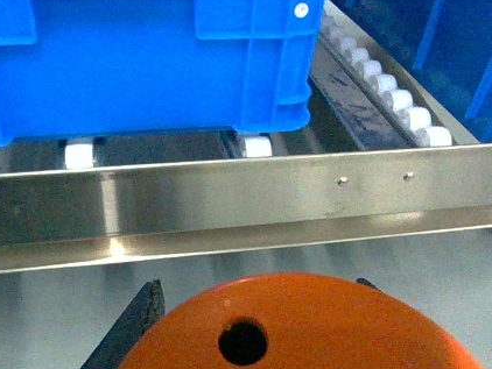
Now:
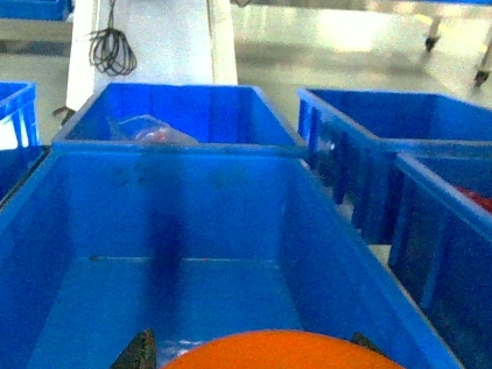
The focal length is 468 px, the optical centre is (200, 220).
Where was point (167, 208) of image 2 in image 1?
out of view
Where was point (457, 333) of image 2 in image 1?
[374, 13]
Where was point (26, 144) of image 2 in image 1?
out of view
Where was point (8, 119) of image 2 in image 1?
out of view
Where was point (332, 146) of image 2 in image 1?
out of view
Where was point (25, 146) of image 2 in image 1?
out of view
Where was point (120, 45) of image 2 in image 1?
out of view
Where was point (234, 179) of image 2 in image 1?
out of view
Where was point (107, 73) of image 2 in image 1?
out of view
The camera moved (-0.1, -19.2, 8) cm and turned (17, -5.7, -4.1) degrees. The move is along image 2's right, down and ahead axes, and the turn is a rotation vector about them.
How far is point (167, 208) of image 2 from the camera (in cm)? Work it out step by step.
Same point in image 1: out of view, so can't triangulate
Depth ≈ 63.4 cm
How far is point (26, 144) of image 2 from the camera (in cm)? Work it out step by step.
Same point in image 1: out of view, so can't triangulate
Depth ≈ 95.7 cm
